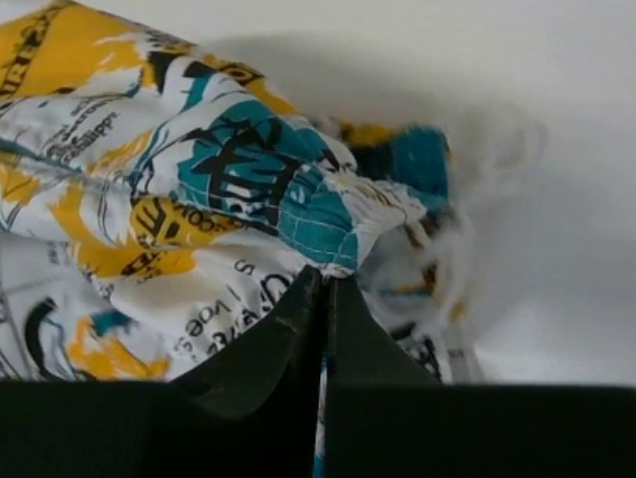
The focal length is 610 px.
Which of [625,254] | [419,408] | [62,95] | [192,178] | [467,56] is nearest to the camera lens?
[419,408]

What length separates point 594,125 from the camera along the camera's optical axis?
253 mm

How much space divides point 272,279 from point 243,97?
0.185 feet

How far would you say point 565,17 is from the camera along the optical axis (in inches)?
10.25

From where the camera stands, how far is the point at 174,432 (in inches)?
1.50

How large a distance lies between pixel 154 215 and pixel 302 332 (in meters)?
0.092

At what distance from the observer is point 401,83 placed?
29.7 centimetres

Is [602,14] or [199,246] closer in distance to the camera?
[199,246]

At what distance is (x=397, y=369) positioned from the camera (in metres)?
0.085

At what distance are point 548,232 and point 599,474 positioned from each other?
0.802 feet

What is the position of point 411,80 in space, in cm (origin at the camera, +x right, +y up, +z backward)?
(4.6, 7.8, -29.5)

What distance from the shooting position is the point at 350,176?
163 mm

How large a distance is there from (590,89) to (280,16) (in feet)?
0.561

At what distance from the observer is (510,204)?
268 millimetres

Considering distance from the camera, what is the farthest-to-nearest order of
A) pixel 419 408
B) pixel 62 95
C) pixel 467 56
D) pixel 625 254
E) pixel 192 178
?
pixel 467 56 > pixel 625 254 > pixel 62 95 > pixel 192 178 > pixel 419 408

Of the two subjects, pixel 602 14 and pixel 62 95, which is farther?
pixel 602 14

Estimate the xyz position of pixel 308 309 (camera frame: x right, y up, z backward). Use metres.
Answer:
(-0.002, -0.013, -0.113)

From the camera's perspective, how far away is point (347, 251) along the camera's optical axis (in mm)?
143

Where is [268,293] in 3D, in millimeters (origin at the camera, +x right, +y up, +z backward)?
(-14, -15, -171)

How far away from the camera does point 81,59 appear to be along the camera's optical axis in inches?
8.42

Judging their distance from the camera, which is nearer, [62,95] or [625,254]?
[62,95]

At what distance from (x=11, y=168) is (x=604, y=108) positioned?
22.9 centimetres

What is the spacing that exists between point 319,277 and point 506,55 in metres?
0.188
